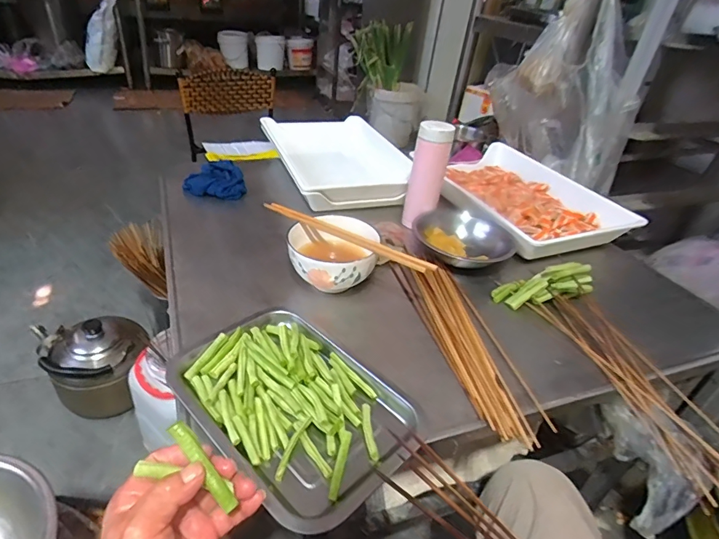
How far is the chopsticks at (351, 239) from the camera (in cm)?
62.5
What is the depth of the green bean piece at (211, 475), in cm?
29.9
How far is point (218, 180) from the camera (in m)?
0.881
